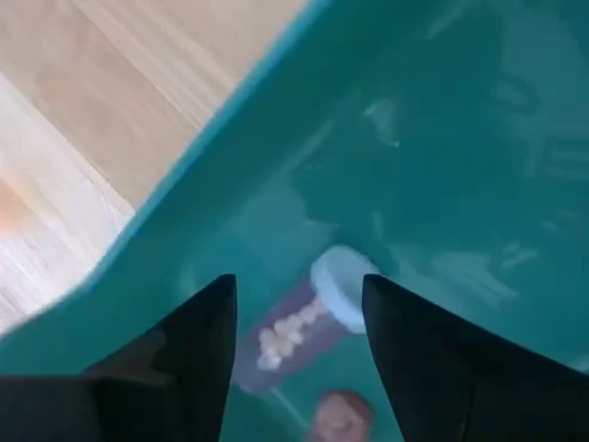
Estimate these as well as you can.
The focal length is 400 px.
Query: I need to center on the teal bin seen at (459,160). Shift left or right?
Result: right
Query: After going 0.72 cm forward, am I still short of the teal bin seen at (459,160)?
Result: yes
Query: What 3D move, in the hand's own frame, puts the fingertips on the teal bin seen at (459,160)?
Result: 4.6 cm right, then 3.4 cm up, then 1.8 cm forward
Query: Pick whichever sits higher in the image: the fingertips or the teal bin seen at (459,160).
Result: the teal bin seen at (459,160)
